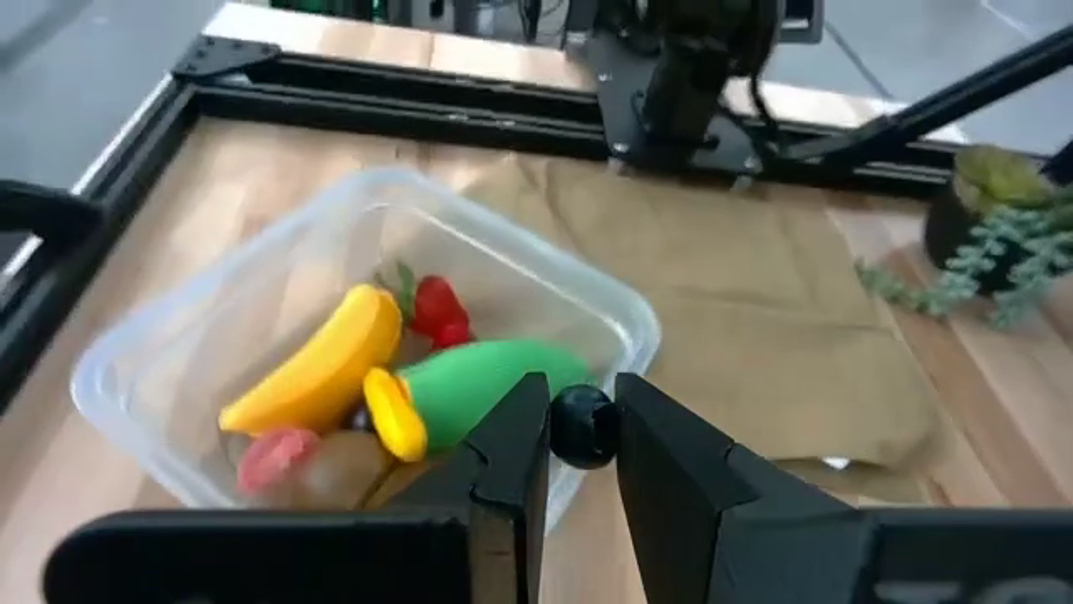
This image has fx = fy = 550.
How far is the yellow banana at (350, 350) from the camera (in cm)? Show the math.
Actual size ≈ 7.7 cm
Opposite edges: (268, 429), (396, 308)
Size in pixels = √((396 − 268)² + (429 − 308)²) = 176 px
Depth = focal length × actual size ÷ size in pixels = 550 × 7.7 ÷ 176 = 24.1 cm
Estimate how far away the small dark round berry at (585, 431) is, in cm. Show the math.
Actual size ≈ 1.5 cm
Opposite edges: (585, 386), (585, 468)
Size in pixels = 468 − 386 = 82 px
Depth = focal length × actual size ÷ size in pixels = 550 × 1.5 ÷ 82 = 10.1 cm
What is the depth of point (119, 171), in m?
0.325
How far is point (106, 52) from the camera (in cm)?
191.3
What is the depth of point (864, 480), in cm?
28.5
